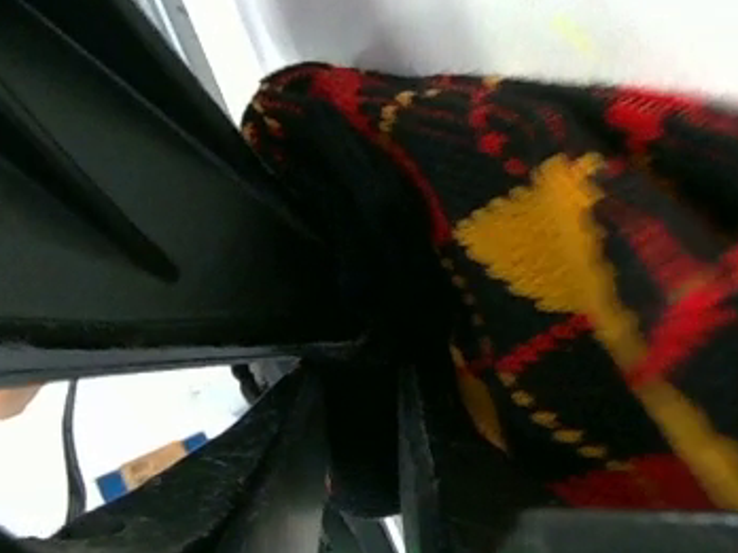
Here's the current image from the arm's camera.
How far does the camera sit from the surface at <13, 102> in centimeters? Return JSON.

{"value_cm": 10.3}

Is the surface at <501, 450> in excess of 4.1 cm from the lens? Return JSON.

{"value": true}

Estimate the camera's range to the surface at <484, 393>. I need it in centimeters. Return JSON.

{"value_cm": 10.2}

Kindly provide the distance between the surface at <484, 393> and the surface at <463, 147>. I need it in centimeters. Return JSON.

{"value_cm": 3.1}

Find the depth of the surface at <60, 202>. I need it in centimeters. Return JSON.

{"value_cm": 11.1}

